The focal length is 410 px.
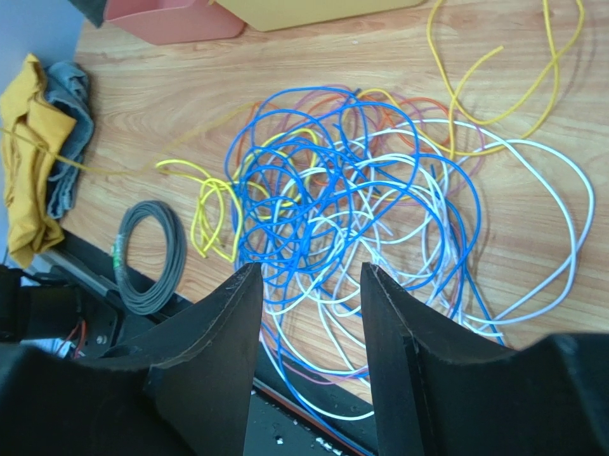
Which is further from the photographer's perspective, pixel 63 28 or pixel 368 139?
pixel 63 28

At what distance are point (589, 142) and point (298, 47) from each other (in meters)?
0.239

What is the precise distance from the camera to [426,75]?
10.89 inches

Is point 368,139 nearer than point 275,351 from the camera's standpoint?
Yes

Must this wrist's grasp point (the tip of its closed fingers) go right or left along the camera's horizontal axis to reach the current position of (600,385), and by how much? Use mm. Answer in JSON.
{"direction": "right", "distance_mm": 22}

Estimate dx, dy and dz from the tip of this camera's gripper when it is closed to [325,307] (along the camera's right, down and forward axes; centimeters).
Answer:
(1.3, 4.1, 14.7)

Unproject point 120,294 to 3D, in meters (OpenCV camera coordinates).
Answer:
(-0.215, 0.077, 0.479)

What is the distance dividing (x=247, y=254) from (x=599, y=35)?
27.8 cm

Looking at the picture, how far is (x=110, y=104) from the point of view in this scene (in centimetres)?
55.8

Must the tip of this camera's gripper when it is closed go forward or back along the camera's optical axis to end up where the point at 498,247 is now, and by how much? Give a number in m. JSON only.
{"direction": "forward", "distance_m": 0.083}

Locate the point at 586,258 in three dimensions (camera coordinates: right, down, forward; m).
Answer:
(0.145, 0.016, 0.206)

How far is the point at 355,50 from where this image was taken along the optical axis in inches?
12.47

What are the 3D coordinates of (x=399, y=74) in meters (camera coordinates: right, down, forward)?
(0.068, -0.110, 0.289)

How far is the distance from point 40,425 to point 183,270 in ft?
1.261

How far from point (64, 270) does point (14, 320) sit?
0.462 feet

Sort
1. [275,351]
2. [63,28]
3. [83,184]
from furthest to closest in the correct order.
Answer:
[63,28], [83,184], [275,351]

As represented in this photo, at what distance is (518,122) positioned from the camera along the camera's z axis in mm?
236

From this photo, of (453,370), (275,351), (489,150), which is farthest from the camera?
(275,351)

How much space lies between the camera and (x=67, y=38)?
2.304ft

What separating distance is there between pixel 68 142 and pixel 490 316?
565mm

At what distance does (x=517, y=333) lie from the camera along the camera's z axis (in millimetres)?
221

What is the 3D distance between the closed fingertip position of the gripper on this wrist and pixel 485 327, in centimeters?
13.4

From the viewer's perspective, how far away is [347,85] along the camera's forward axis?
316 millimetres

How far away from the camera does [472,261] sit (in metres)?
0.239

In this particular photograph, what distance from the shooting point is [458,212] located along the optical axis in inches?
9.41

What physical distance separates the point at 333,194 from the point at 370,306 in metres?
0.177

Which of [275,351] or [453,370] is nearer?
[453,370]
